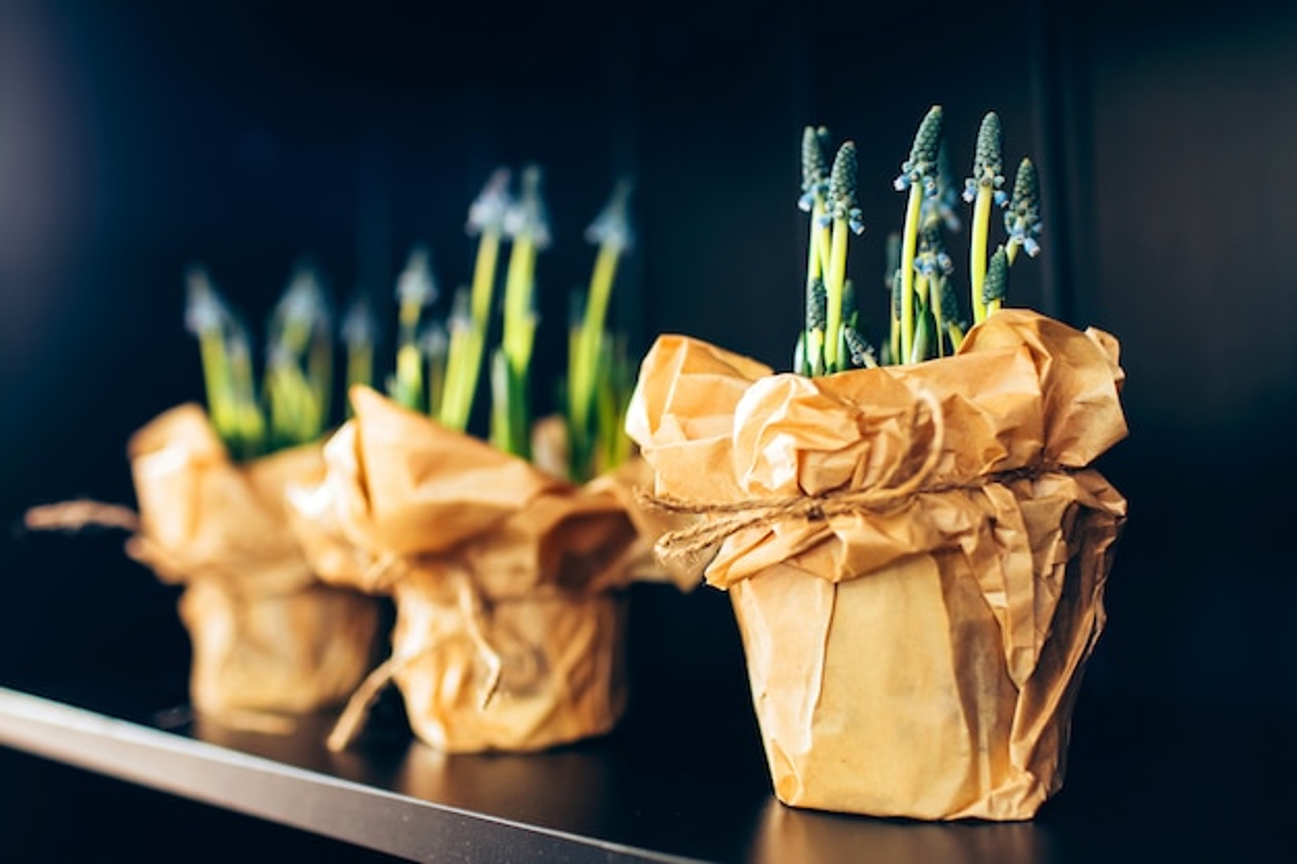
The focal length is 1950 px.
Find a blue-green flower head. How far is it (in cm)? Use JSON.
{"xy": [1024, 210], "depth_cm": 57.5}
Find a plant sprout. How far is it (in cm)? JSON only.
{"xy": [597, 342], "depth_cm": 75.4}
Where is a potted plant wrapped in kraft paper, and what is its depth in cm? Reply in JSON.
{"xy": [902, 512], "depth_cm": 54.2}
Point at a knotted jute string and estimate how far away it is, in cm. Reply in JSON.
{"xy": [823, 502], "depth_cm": 54.7}
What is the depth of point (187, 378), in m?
0.939
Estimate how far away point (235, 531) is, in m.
0.778
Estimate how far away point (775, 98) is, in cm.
78.2
